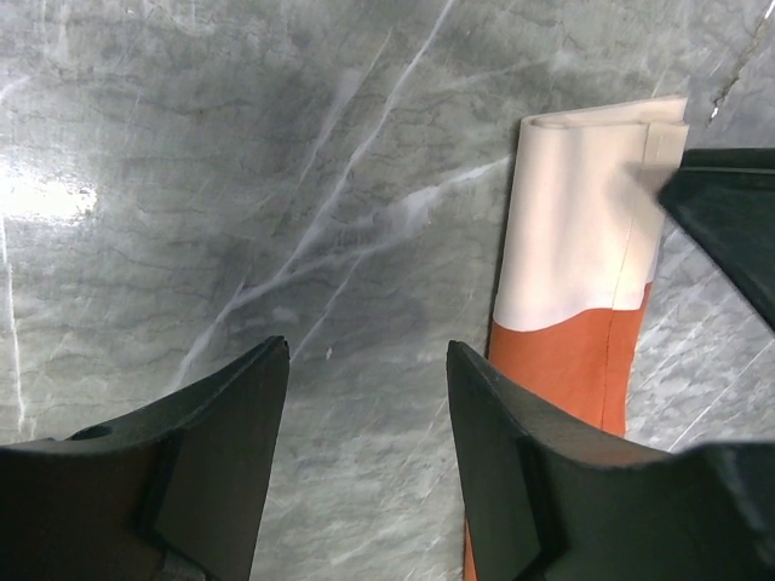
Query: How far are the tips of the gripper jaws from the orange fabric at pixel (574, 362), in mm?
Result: About 103mm.
